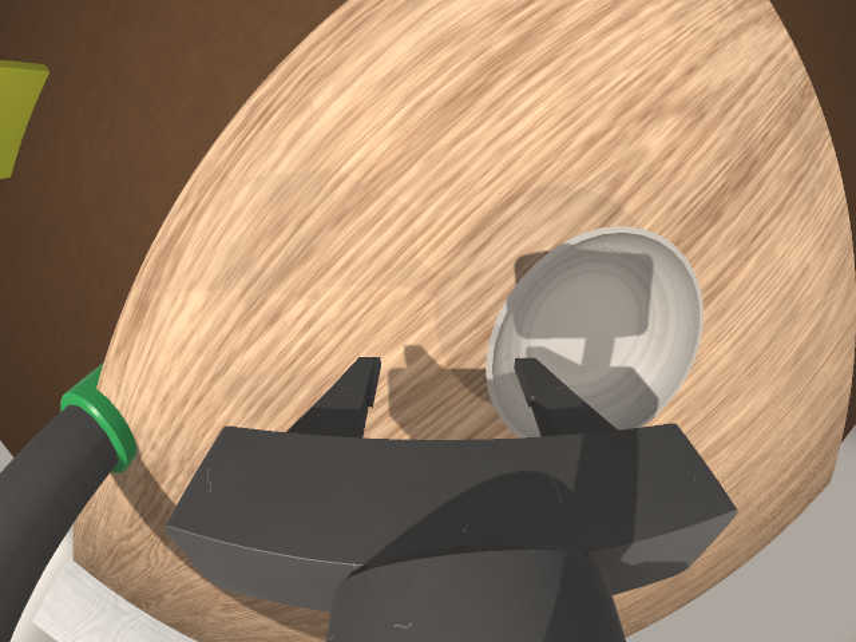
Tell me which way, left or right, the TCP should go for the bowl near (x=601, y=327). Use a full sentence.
With respect to the fingers, the bowl near (x=601, y=327) is located on the right.
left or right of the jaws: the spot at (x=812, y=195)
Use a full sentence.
With the gripper as reference, the spot at (x=812, y=195) sits to the right.
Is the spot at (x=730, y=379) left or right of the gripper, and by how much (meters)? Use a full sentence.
The horizontal offset in the image from the tool tip to the spot at (x=730, y=379) is 0.237 m to the right.
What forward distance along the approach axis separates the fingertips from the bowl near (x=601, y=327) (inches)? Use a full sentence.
Along where the gripper points, the separation between its tips and the bowl near (x=601, y=327) is 1.7 in.
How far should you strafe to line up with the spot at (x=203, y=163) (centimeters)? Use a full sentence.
Relative to the jaws, the side-to-side position of the spot at (x=203, y=163) is 12.8 cm to the left.
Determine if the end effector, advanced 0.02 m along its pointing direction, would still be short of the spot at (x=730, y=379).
yes
